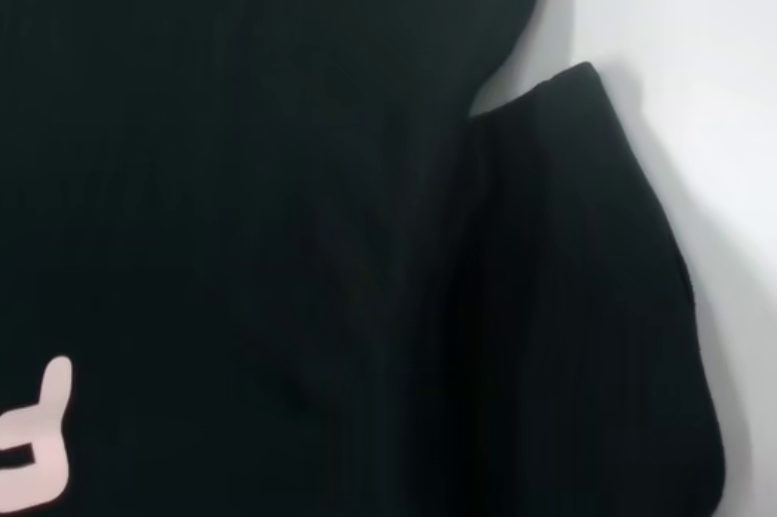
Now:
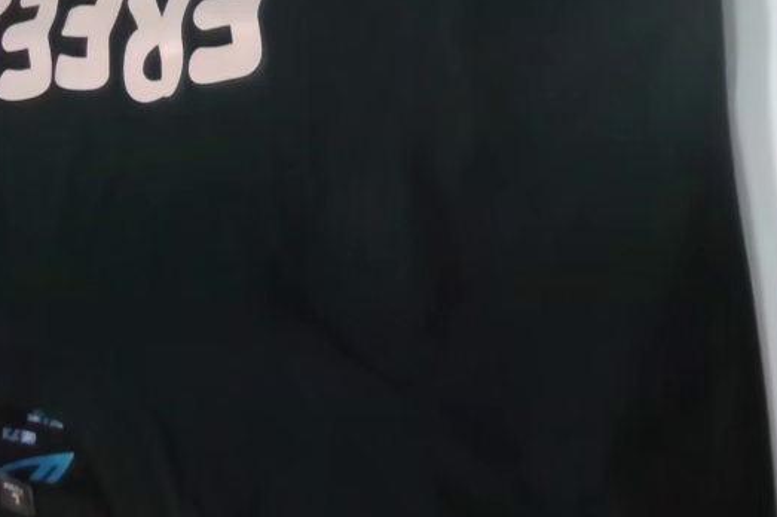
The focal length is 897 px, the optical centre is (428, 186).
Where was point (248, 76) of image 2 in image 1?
[54, 500]
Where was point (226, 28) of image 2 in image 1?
[27, 447]
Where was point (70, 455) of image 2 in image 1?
out of view
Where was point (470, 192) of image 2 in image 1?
out of view
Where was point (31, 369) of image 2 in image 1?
out of view
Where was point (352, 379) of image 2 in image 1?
out of view
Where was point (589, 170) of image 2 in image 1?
out of view
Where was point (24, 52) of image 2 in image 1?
out of view
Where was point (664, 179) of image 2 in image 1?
out of view
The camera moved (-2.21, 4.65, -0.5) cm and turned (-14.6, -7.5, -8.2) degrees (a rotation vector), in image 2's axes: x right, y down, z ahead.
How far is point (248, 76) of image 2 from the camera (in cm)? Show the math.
Same point in image 1: (54, 500)
Lens distortion: small
Corrected for the turn = (54, 500) rotated by (14.6, 7.5, 8.2) degrees = (178, 209)
Parallax in y = 209 - 76 = 133 px
Pixels from centre = 209 - 186 = 23 px
Depth = (focal length * move down - pixels from centre * move ahead) / parallax = (897 * 4.65 - 23 * (-0.5)) / 133 = (4171.05 - (-11.5)) / 133 = 4182.55 / 133 = 31.4 cm
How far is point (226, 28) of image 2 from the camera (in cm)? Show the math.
Same point in image 1: (27, 447)
Lens distortion: small
Corrected for the turn = (27, 447) rotated by (14.6, 7.5, 8.2) degrees = (157, 159)
Parallax in y = 159 - 28 = 131 px
Pixels from centre = 159 - 186 = -27 px
Depth = (focal length * move down - pixels from centre * move ahead) / parallax = (897 * 4.65 - (-27) * (-0.5)) / 131 = (4171.05 - 13.5) / 131 = 4157.55 / 131 = 31.7 cm
